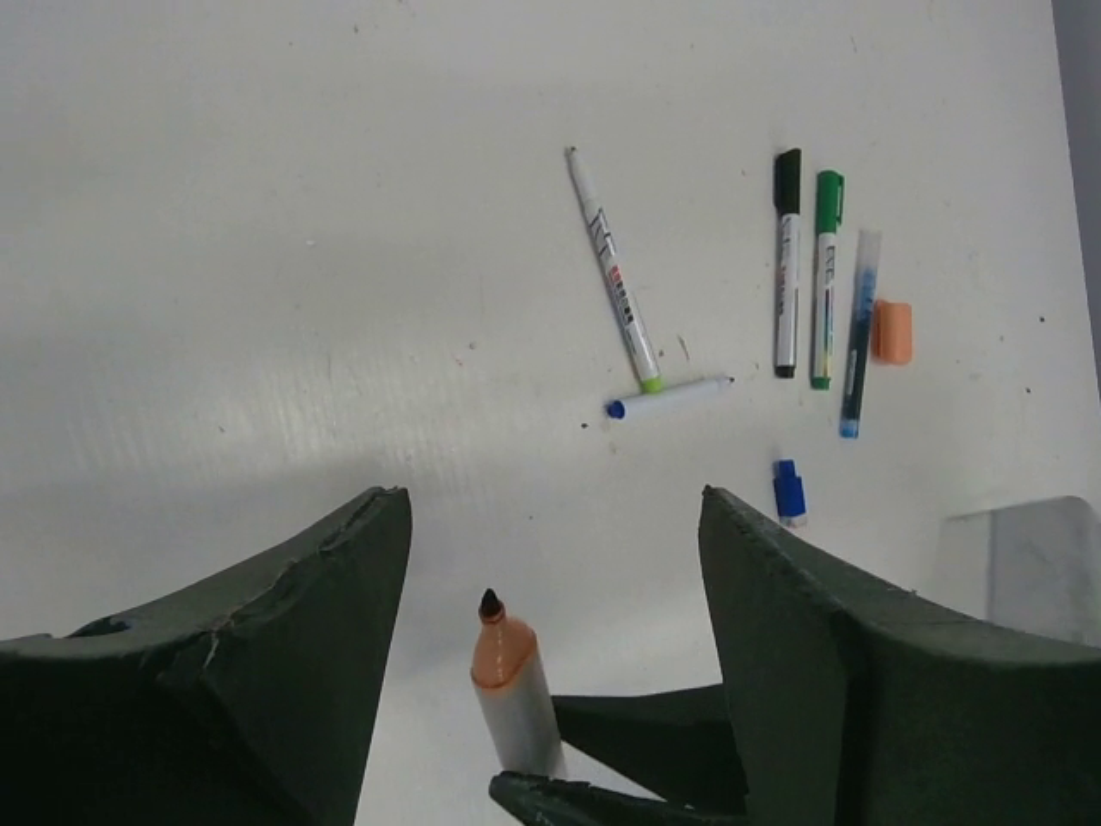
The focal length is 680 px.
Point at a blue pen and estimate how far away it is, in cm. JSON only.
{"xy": [869, 240], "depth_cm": 45.7}
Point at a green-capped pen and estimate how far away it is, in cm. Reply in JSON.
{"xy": [831, 184], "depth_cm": 42.5}
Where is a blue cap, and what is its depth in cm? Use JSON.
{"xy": [788, 482], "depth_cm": 40.1}
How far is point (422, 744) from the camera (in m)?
0.297
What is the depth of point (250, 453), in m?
0.265
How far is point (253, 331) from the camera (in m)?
0.267
